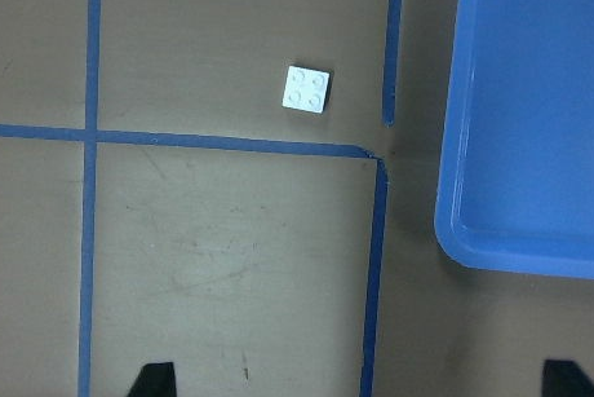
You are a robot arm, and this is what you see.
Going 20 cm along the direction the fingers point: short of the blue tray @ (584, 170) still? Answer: Yes.
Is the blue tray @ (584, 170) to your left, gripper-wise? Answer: No.
